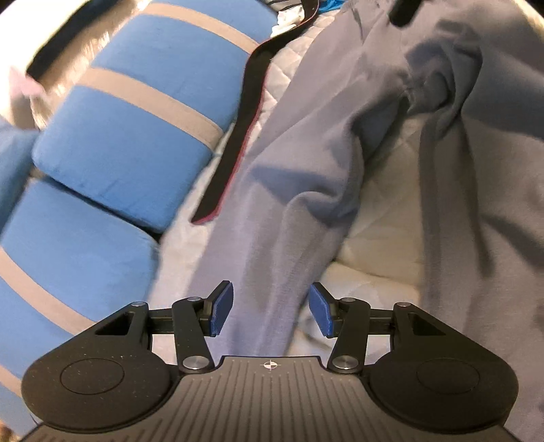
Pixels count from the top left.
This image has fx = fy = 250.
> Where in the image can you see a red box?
Not found.
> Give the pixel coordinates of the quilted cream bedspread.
(x=384, y=221)
